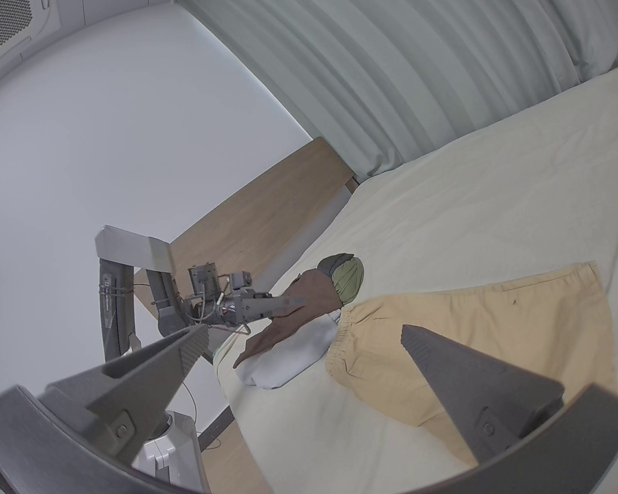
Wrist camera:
I want to know how far point (383,258) is from point (397,116).
[A] 0.942m [B] 0.522m
A
distance camera point (356,231)
[A] 0.479m [B] 0.896m [C] 0.256m [D] 1.675m
B
Camera-to-point (302,84) range?
[A] 1.151m [B] 0.679m [C] 0.401m [D] 0.236m
A
How far does point (356,231) sit from point (302,84)?
[A] 1.074m [B] 4.221m [C] 2.129m
A
